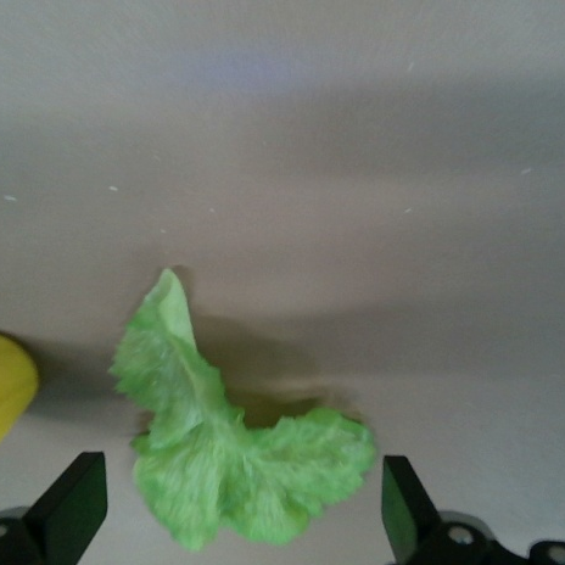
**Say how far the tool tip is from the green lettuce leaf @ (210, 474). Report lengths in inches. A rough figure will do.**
3 in

